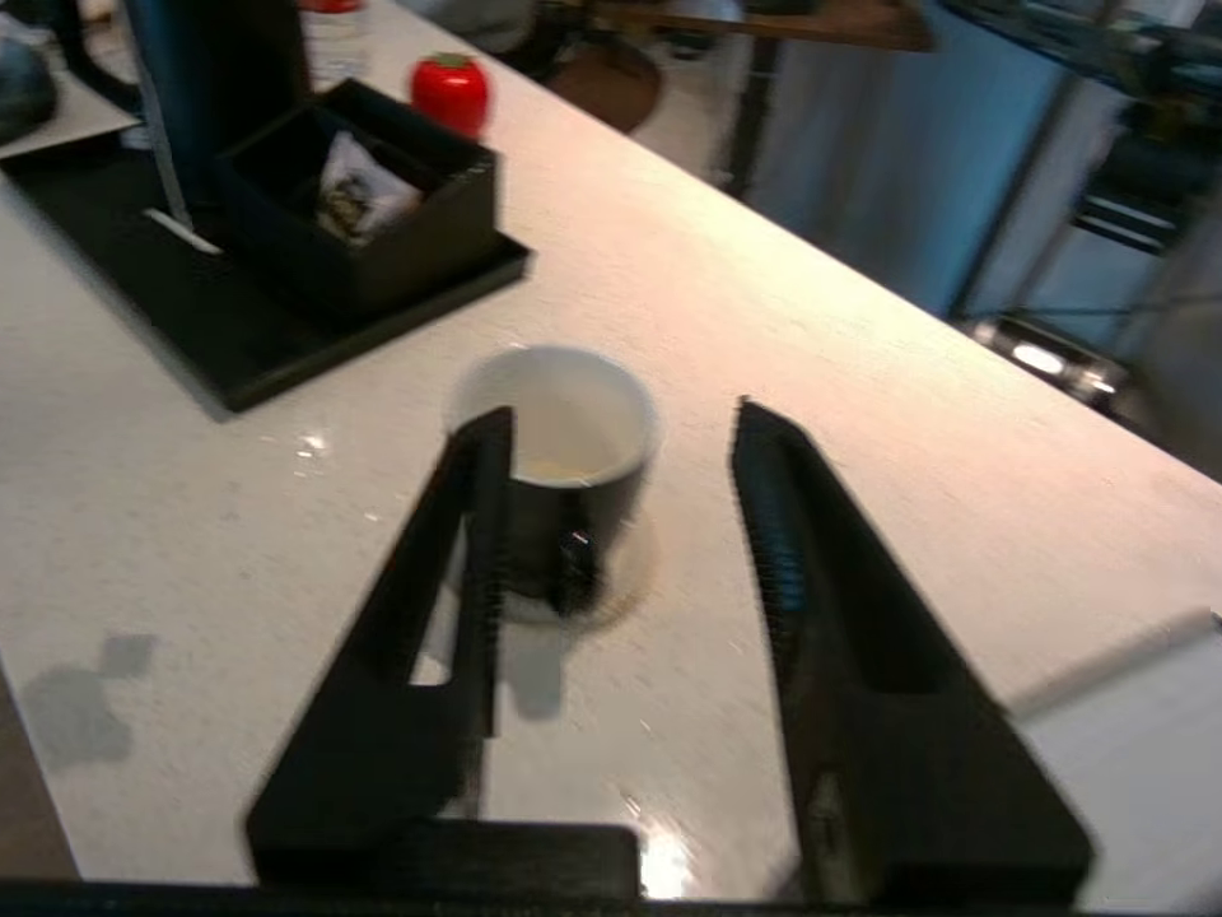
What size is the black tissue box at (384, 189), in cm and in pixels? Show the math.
True size ~ 18.2 cm
Edges: (248, 258), (476, 144)
Apparent size = sqrt((476 - 248)**2 + (258 - 144)**2) = 255 px
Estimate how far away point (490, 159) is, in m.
0.529
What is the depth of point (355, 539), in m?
0.423
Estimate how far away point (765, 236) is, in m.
0.666
